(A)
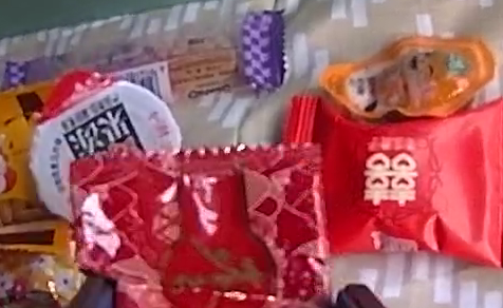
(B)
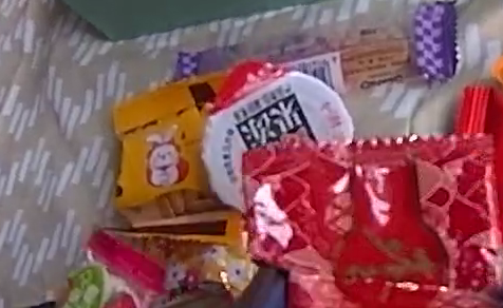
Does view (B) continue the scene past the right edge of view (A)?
No.
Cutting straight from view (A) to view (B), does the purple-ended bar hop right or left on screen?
Right.
